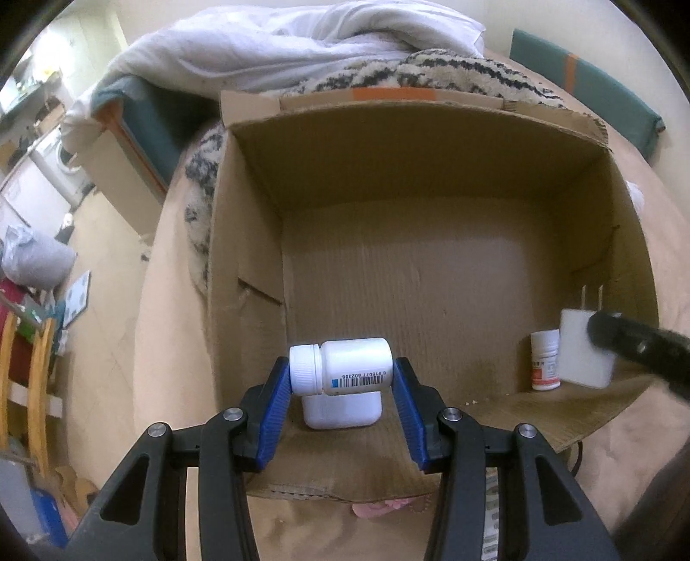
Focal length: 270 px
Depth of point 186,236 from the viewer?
27.9 cm
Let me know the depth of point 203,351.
20.7 cm
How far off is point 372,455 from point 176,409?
17.5 cm
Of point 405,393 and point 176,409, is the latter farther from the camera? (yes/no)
yes
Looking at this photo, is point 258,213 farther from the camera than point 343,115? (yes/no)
yes
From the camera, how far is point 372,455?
12.3 cm
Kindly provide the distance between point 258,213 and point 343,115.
8.1 cm
